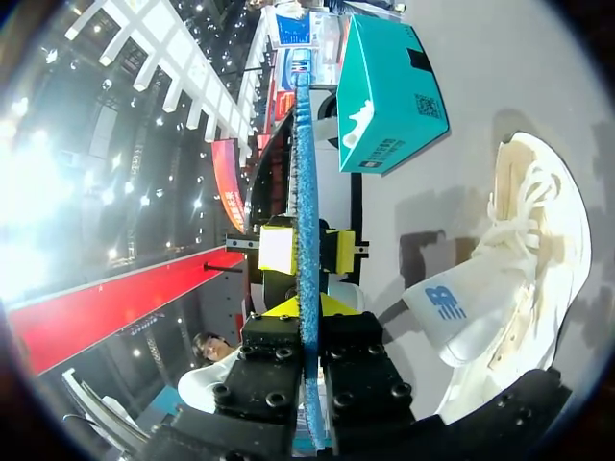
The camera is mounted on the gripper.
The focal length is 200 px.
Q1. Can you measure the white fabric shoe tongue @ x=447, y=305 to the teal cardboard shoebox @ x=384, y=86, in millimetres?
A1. 306

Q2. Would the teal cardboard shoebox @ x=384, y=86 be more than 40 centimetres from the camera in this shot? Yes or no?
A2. No

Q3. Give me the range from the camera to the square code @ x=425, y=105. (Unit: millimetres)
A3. 251

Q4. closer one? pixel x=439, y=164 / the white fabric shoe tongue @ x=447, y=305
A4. white fabric shoe tongue @ x=447, y=305

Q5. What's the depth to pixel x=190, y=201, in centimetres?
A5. 528.8

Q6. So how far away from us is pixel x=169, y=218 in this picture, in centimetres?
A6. 455.1

